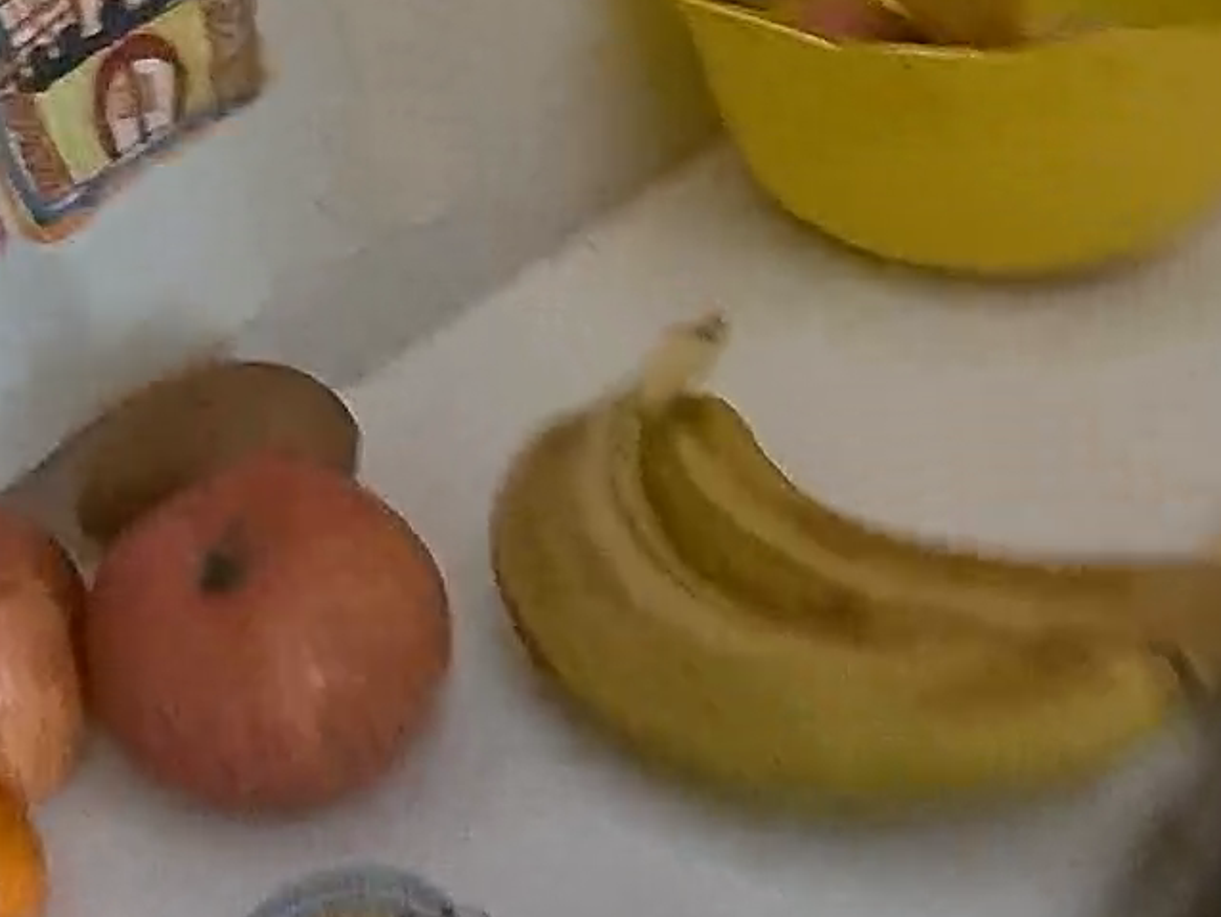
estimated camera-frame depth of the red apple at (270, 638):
0.255 meters
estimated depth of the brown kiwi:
0.309 meters
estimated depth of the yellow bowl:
0.334 meters
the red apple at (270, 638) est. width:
0.069 meters
